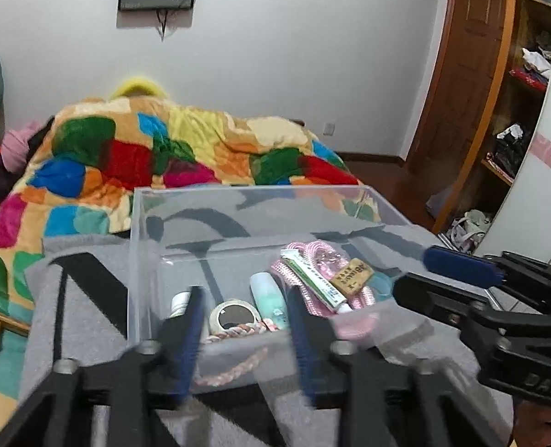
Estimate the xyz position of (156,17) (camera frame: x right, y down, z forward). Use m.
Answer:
(-0.604, -1.113, 1.110)

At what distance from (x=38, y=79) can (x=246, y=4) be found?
1.26 metres

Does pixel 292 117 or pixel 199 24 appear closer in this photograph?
pixel 199 24

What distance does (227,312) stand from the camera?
0.20 metres

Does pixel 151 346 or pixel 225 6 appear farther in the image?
pixel 225 6

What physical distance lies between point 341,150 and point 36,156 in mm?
2064

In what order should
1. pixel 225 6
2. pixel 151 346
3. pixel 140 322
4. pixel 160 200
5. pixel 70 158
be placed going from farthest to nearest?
1. pixel 225 6
2. pixel 70 158
3. pixel 160 200
4. pixel 140 322
5. pixel 151 346

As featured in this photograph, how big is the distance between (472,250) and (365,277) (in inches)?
56.49

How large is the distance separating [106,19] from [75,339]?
1.61 meters

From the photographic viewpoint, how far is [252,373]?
16.4 cm

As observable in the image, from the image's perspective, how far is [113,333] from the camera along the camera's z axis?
0.600 feet

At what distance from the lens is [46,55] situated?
3.090 feet

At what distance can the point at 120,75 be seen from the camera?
1.24 metres

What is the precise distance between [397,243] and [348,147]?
6.740 feet

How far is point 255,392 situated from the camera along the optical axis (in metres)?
0.17

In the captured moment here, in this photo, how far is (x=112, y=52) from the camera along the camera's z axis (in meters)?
1.13

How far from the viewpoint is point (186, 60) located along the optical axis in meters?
1.34

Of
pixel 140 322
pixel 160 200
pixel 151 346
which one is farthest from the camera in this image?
pixel 160 200

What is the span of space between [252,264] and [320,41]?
5.800 feet

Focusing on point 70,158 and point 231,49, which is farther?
point 231,49

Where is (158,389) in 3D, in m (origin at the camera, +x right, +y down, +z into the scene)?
(-0.030, 0.044, 0.060)

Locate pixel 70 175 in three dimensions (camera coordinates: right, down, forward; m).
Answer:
(-0.432, -0.105, 0.476)

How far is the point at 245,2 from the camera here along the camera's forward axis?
1.23 metres
